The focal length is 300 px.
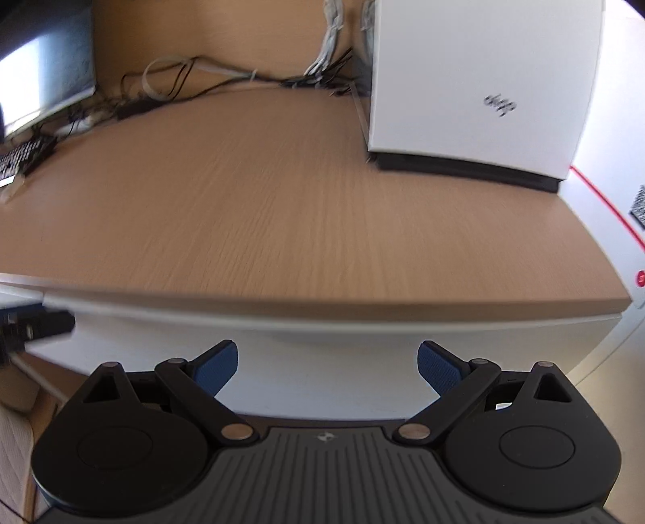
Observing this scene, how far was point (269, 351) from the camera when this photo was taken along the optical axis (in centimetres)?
16.5

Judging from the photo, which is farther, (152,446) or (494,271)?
(494,271)

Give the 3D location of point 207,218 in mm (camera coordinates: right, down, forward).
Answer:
(-80, -36, 187)

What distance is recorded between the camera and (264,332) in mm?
151

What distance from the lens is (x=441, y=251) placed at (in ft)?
0.54

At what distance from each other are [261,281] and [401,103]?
15.9 centimetres

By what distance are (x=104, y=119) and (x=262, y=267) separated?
2.356 ft

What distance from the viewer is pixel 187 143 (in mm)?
302

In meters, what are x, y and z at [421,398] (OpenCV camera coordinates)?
(0.072, 0.096, 0.211)

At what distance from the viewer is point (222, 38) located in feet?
1.50

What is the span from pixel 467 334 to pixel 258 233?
0.431 feet

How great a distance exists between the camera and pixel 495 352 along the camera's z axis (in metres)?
0.16

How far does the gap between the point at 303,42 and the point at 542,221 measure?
54.4cm

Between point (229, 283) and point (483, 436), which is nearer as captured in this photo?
point (483, 436)

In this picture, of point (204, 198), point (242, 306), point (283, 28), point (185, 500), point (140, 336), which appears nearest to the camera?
point (185, 500)

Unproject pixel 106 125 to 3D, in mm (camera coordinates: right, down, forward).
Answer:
(-496, -331, 480)

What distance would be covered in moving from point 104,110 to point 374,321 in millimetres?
798

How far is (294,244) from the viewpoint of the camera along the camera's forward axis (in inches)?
6.56

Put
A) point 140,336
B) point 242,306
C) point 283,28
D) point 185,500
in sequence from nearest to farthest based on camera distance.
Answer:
point 185,500
point 242,306
point 140,336
point 283,28

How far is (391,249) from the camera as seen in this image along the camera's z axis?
0.537 ft

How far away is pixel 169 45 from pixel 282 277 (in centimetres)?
66.7

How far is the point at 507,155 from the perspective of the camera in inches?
8.28

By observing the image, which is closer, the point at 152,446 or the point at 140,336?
the point at 152,446
